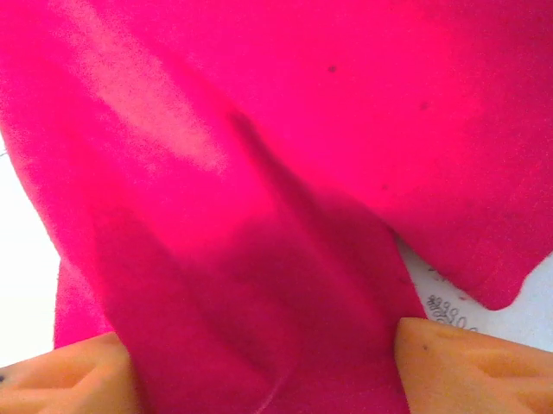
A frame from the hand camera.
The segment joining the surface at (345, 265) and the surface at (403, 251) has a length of 2 centimeters.
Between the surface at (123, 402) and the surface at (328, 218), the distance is 6 centimeters.
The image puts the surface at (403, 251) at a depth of 9 centimeters.
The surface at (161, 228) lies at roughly 8 centimeters from the camera.
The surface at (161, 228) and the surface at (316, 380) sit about 6 centimeters from each other.
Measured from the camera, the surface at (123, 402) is 7 centimeters away.
